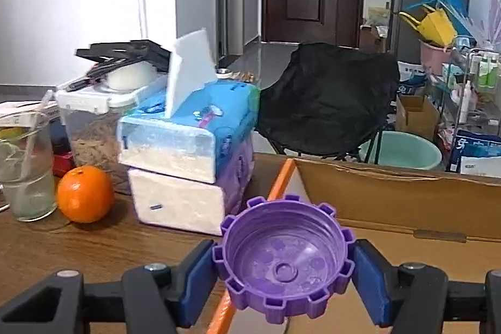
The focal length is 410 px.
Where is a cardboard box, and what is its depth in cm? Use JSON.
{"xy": [416, 114], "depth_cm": 211.8}
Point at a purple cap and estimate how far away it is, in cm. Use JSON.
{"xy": [281, 258], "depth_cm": 15.1}
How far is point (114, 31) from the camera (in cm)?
261.9
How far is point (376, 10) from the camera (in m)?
4.216
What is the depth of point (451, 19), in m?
2.295
